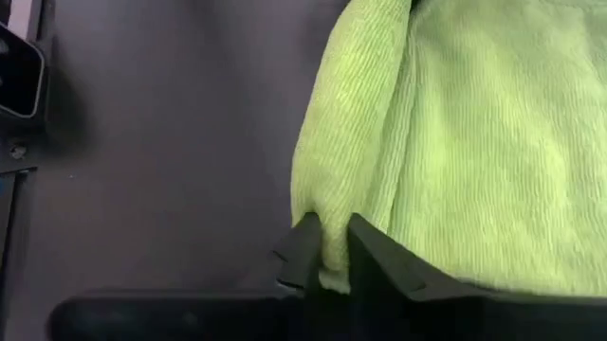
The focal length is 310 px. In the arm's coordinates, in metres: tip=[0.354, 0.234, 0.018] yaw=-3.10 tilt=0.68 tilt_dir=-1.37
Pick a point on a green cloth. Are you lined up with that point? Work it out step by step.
Green cloth: pixel (451, 145)
Spot straight below the gripper: (335, 223)
Gap right in the picture ≈ 0.049 m
Gap up in the picture ≈ 0.035 m
Picture right, in the arm's axes = (cos(yaw), sin(yaw)) = (cos(-3.10), sin(-3.10)) = (-0.999, -0.042)
Picture up, in the arm's axes = (-sin(yaw), cos(yaw)) = (0.042, -0.999)
Move = gap right · picture right + gap up · picture up = 0.049 · (-0.999, -0.042) + 0.035 · (0.042, -0.999) = (-0.047, -0.037) m
New position = tip + move = (0.354, 0.234) + (-0.047, -0.037) = (0.307, 0.197) m
Length of the move = √((-0.047)² + (-0.037)²) = 0.060 m
Lined up (within 0.02 m)? 0.060 ≥ 0.02, so no
